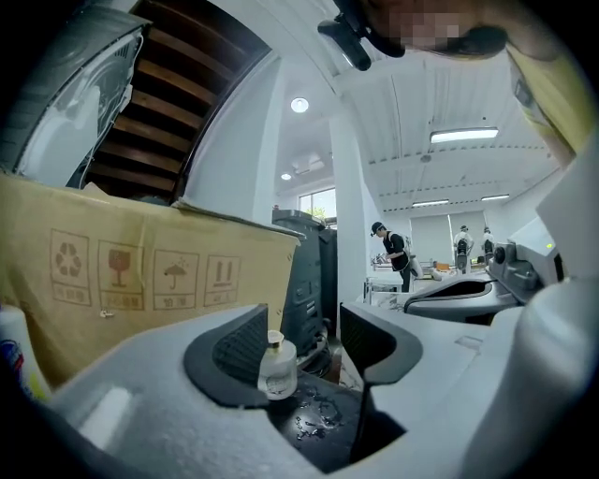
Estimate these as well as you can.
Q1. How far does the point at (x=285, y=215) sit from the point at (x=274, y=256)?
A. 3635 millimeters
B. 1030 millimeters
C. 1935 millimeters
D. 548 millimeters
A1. D

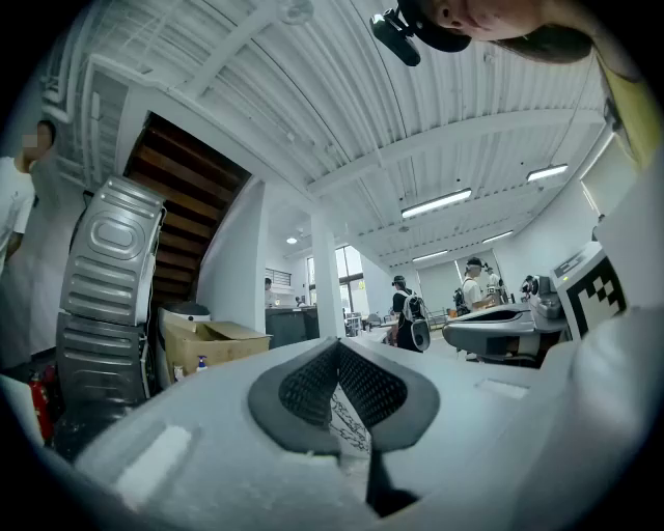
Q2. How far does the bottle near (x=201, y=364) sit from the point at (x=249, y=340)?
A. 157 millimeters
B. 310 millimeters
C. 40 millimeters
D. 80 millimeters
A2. B

